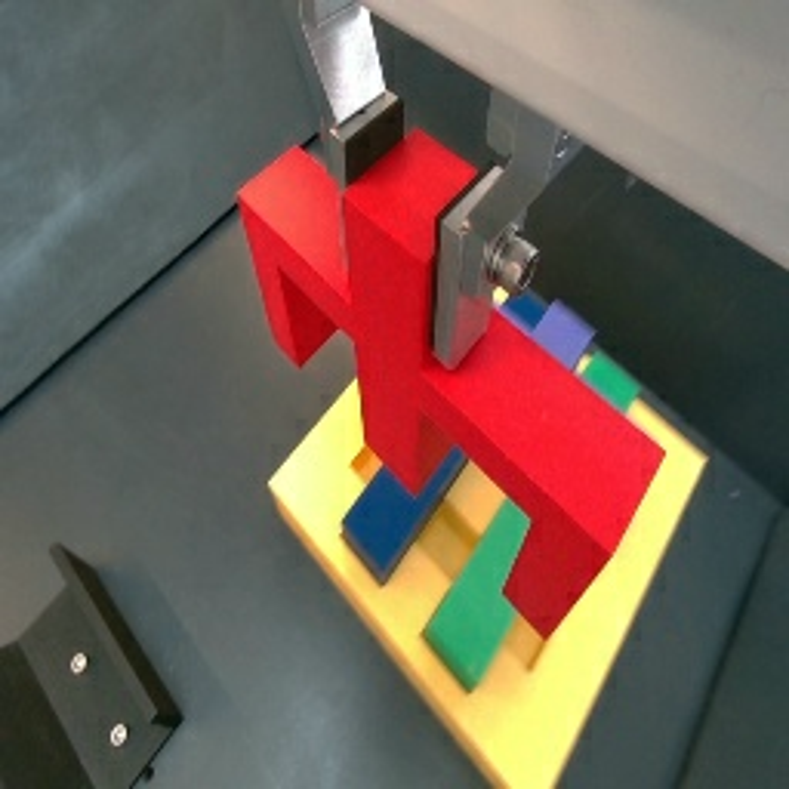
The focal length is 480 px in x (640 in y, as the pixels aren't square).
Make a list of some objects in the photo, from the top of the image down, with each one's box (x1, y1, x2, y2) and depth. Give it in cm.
1. blue block: [502, 293, 546, 333]; 37.0 cm
2. purple block: [533, 302, 595, 370]; 30.7 cm
3. green block: [583, 351, 641, 413]; 35.3 cm
4. yellow board: [268, 385, 706, 786]; 29.2 cm
5. blue block: [342, 450, 465, 583]; 30.7 cm
6. green block: [425, 502, 530, 690]; 28.7 cm
7. black metal bracket: [0, 546, 182, 789]; 33.2 cm

